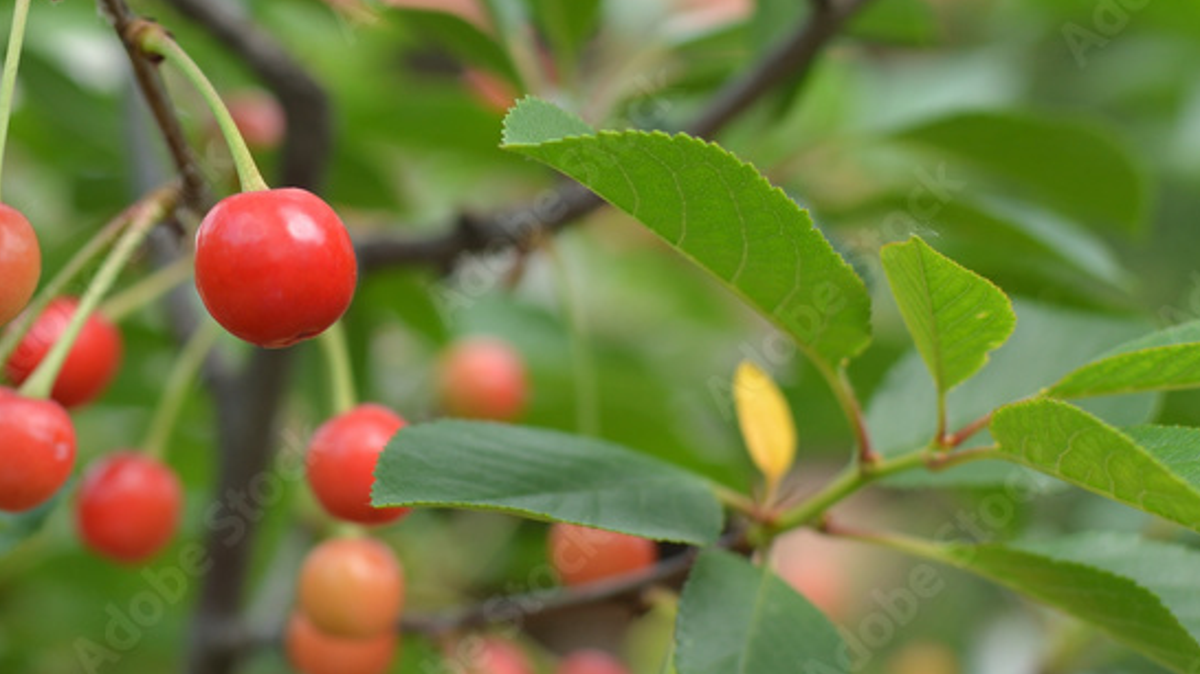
Would you mind estimating how wide the red cherry at x=273, y=266 is?
[A] 3.5 cm
[B] 1.7 cm
[B] 1.7 cm
How far does the red cherry at x=273, y=266 lie from the point of view of this shot?
[A] 44.7 cm
[B] 20.7 cm
[B] 20.7 cm
Estimate how far from the lens the cherry stem at x=12, y=66 is.
[A] 21.1 cm
[B] 47.4 cm
[C] 31.6 cm
[D] 71.1 cm
[A] 21.1 cm
Estimate, in the real 3D scene, the distance from the cherry stem at x=12, y=66 to the red cherry at x=273, y=266.
[A] 3.4 cm
[B] 1.0 cm
[C] 0.5 cm
[D] 1.8 cm
[A] 3.4 cm
